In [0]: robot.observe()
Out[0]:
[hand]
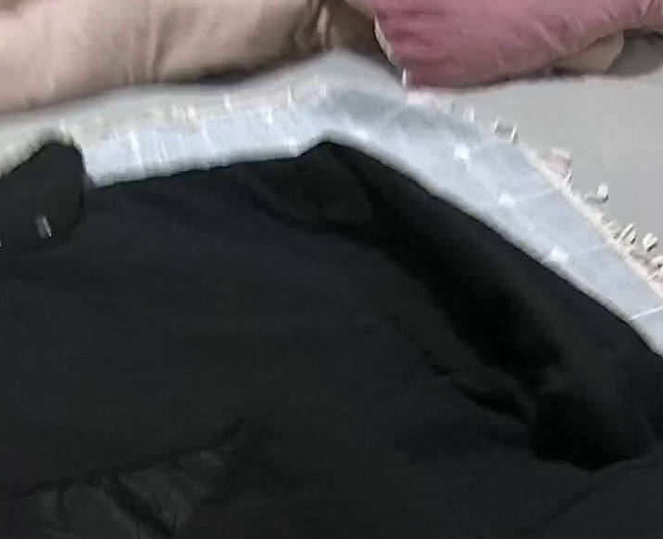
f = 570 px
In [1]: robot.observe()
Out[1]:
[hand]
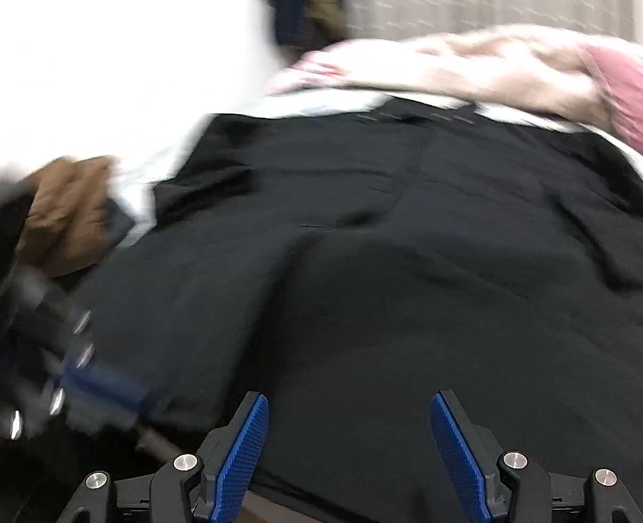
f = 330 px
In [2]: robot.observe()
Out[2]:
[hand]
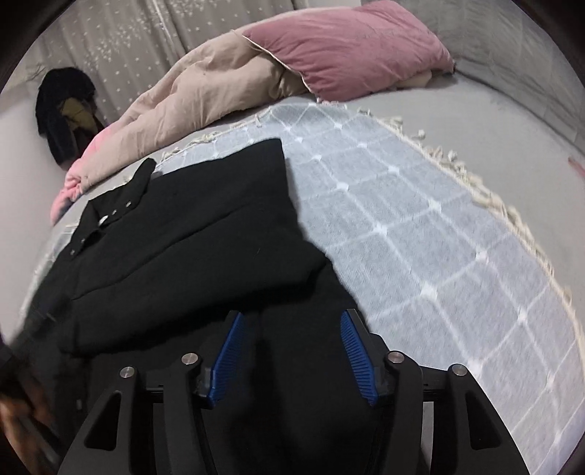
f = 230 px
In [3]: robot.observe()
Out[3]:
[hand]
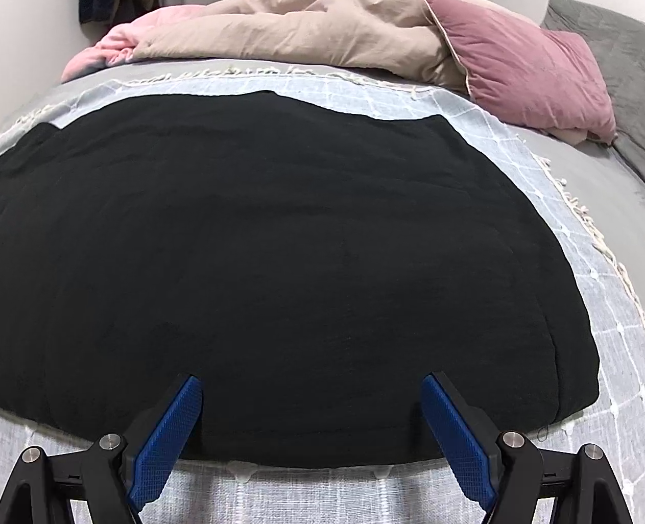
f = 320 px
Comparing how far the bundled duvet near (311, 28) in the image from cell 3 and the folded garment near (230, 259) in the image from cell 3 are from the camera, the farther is the bundled duvet.
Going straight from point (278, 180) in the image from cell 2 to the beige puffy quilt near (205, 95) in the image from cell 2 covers 48cm.
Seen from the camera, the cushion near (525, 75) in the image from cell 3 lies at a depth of 53cm.
